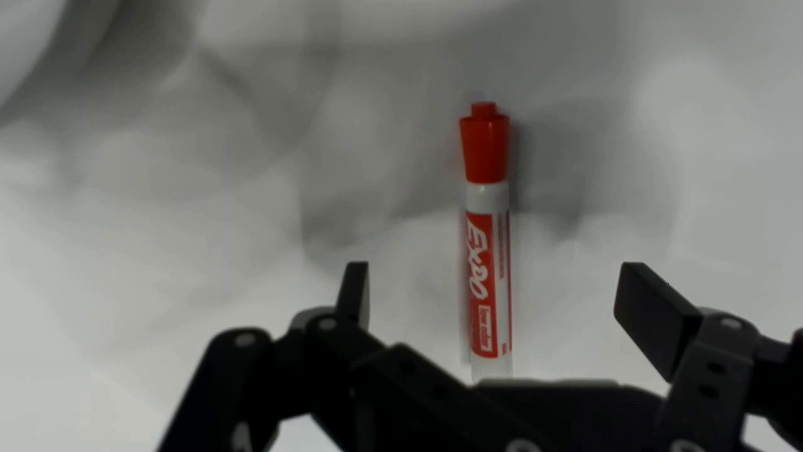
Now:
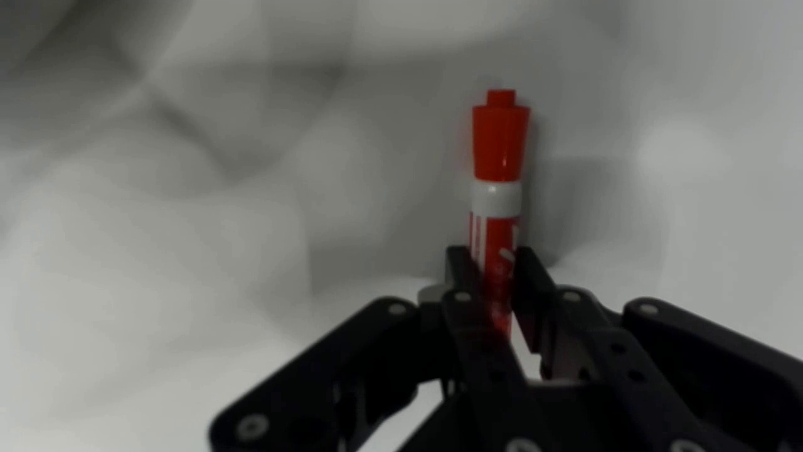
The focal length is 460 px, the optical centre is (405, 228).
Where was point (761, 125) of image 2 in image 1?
[705, 139]
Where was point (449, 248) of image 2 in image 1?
moved
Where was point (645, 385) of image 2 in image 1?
on the gripper
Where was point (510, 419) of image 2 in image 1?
on the gripper
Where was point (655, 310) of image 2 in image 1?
on the gripper
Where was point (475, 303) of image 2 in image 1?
on the gripper
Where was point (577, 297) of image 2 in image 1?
on the gripper
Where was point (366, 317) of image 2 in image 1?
on the gripper
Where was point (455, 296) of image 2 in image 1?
on the gripper
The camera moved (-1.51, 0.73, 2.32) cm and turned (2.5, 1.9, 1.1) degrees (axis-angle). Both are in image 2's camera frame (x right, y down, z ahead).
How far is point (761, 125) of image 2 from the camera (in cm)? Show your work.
Same point in image 1: (705, 139)
Lens distortion: small
Without the rotation = (705, 139) rotated by (-2.5, -1.9, -1.1) degrees = (680, 156)
Shift in x = 680 - 761 = -81 px
Pixels from centre = 680 - 405 = 275 px
Depth = (focal length · move right - pixels from centre · move ahead) / shift = (460 · (-1.51) - 275 · 2.32) / (-81) = (-694.6 - 638) / (-81) = -1332.6 / (-81) = 16.5 cm
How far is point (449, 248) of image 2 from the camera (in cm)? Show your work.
Same point in image 1: it moved, so can't triangulate
Estimated depth ≈ 16.5 cm
